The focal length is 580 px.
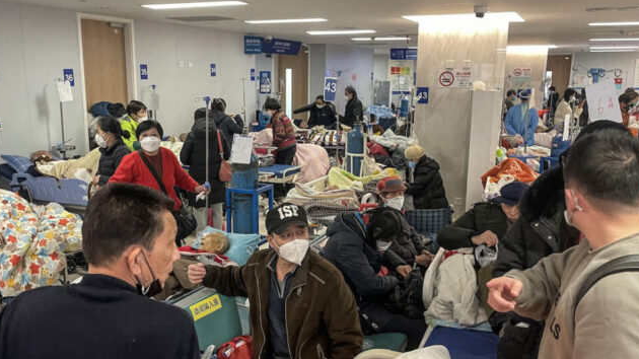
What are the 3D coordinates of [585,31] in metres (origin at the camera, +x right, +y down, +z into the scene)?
(5.18, -2.87, 11.48)

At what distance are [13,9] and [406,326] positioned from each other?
23.9 feet

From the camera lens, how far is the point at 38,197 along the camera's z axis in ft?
22.9

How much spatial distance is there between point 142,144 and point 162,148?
0.83 feet

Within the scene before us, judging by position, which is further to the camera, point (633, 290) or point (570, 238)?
point (570, 238)

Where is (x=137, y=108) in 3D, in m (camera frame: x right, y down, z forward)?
(-2.32, -0.91, 7.37)

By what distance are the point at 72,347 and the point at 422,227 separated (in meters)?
4.59

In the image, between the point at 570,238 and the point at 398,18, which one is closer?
the point at 570,238

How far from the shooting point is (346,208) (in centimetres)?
541

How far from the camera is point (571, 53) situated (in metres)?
21.7

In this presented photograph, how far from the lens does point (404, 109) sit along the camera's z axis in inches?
787

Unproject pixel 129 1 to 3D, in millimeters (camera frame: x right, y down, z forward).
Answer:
(-2409, -2252, 7377)

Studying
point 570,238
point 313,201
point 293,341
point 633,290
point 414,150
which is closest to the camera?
point 633,290

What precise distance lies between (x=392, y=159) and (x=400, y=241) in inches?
231

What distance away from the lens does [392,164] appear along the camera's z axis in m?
10.1

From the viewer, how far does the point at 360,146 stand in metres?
8.80

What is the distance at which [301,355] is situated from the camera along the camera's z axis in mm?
2792

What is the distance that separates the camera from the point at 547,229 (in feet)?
8.45

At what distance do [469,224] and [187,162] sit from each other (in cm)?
354

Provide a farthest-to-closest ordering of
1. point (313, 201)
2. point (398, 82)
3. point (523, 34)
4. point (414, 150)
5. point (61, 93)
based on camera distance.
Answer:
point (398, 82), point (523, 34), point (61, 93), point (414, 150), point (313, 201)

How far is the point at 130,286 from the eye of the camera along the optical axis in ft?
4.58

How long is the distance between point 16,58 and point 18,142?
3.91ft

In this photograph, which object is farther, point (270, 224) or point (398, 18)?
point (398, 18)
